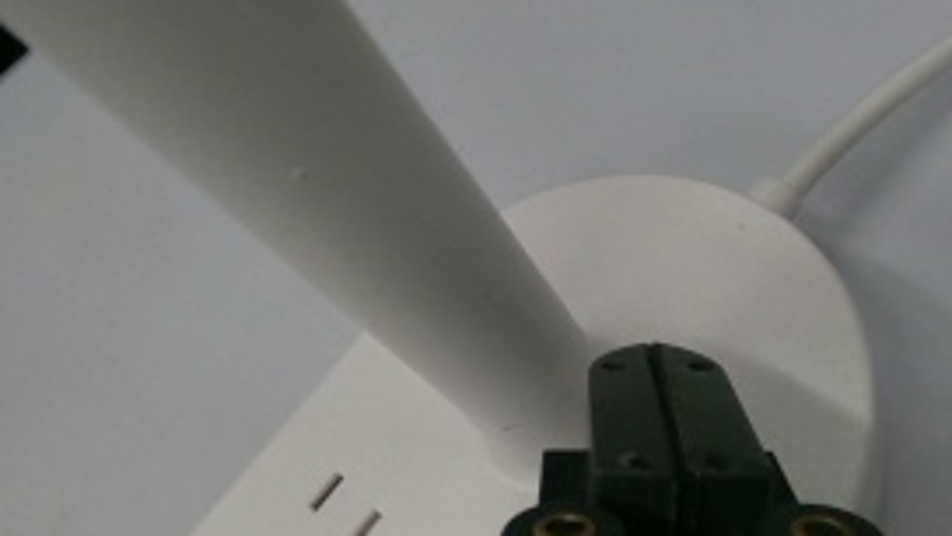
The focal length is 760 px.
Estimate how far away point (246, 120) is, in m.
0.064
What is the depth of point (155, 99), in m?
0.061
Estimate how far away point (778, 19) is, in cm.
19.7
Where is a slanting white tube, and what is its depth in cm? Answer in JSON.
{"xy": [194, 22], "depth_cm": 5.8}
